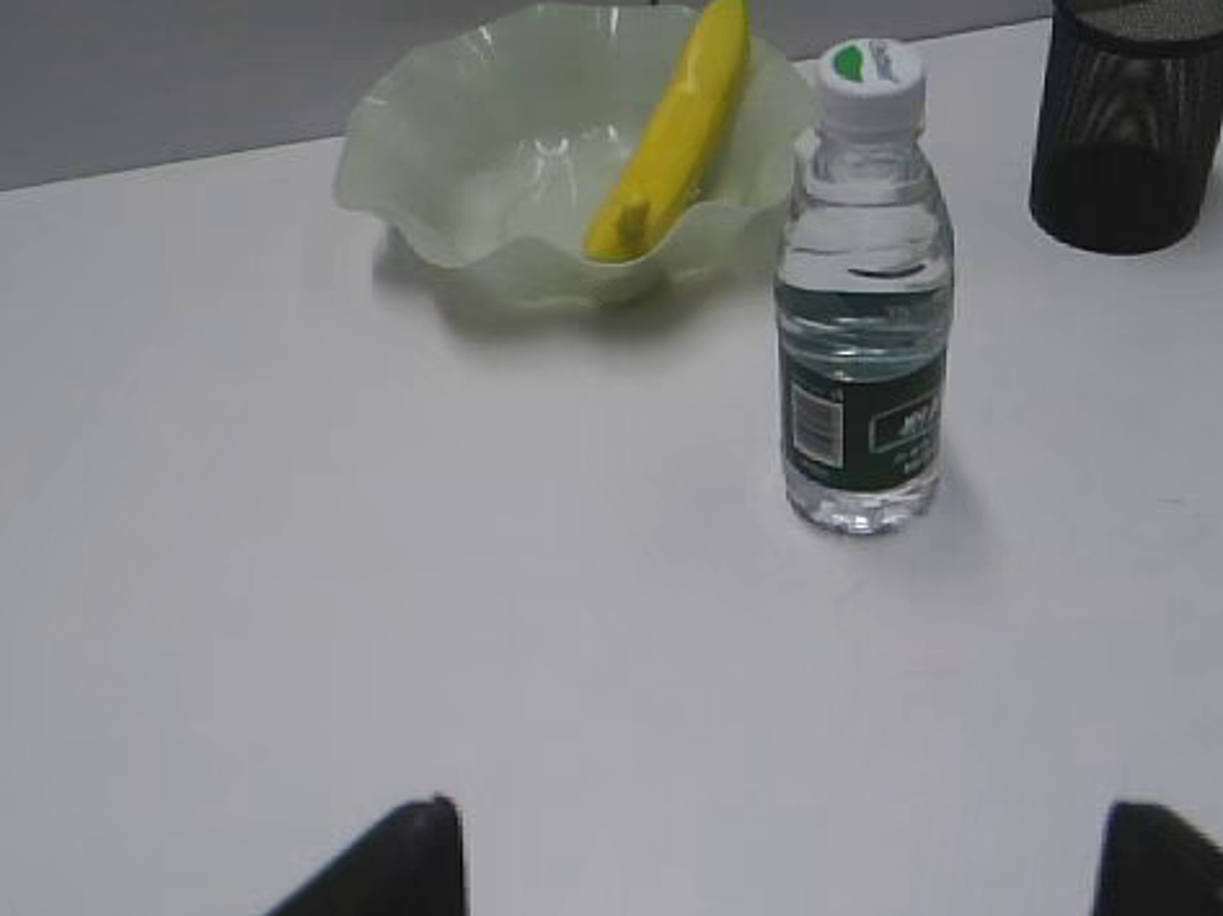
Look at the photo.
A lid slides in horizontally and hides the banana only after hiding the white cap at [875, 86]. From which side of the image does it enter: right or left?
right
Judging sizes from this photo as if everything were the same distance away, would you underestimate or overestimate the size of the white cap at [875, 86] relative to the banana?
overestimate
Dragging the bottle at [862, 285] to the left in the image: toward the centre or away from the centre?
toward the centre
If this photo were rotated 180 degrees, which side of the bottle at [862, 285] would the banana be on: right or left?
right
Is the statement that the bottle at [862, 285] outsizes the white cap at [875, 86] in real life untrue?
no
